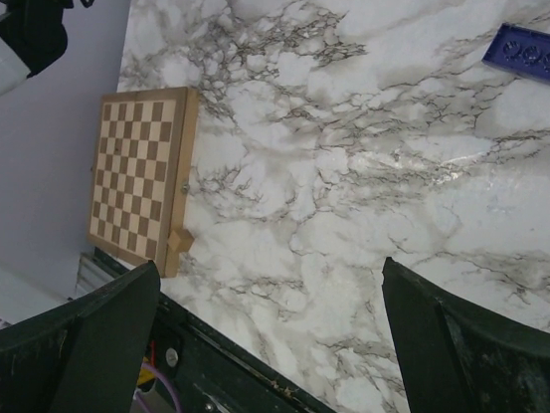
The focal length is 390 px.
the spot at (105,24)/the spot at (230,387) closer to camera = the spot at (230,387)
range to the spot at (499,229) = 31.6 centimetres
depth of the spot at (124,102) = 69.9 centimetres
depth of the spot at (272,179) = 49.0 centimetres
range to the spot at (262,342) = 48.6 centimetres
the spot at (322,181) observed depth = 43.8 centimetres
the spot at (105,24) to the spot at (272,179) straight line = 53.7 centimetres
